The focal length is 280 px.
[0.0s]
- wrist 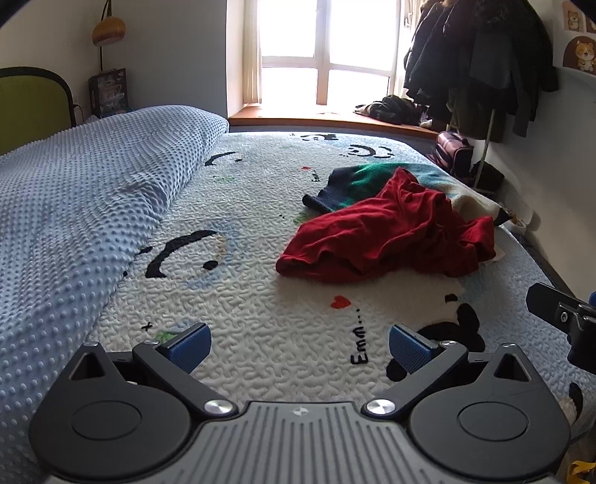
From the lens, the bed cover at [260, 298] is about 44.0 centimeters away.
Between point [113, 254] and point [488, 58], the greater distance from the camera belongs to point [488, 58].
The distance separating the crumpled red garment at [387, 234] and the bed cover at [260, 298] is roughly 26.2 centimeters.
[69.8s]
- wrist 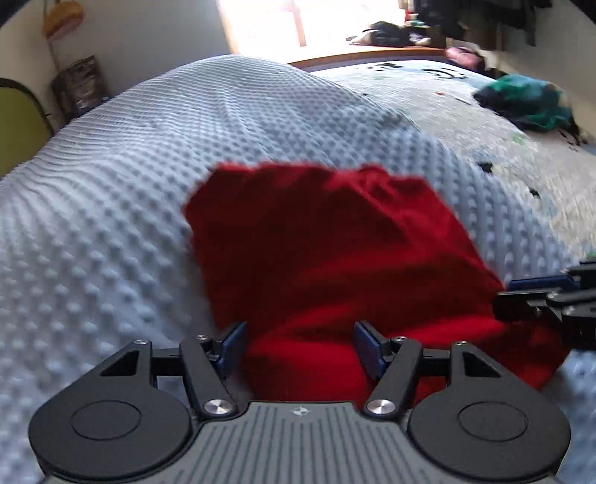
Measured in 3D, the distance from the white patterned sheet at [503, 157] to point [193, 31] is 167.1 centimeters.
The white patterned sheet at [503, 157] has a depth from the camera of 37.0 centimeters.
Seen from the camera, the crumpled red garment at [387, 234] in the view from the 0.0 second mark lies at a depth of 50.6 centimeters.
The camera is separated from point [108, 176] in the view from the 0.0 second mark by 63.7 centimeters.
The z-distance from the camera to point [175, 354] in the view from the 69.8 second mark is 9.0 centimeters.
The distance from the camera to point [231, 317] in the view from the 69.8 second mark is 16.3 centimeters.
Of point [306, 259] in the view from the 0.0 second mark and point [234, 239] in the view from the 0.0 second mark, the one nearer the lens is point [306, 259] in the view from the 0.0 second mark.
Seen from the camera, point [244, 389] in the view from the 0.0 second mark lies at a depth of 31.2 centimeters.
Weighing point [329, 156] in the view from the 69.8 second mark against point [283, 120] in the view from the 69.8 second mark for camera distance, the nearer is point [329, 156] in the view from the 69.8 second mark.
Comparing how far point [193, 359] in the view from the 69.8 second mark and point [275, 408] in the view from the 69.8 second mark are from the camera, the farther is point [193, 359] in the view from the 69.8 second mark.
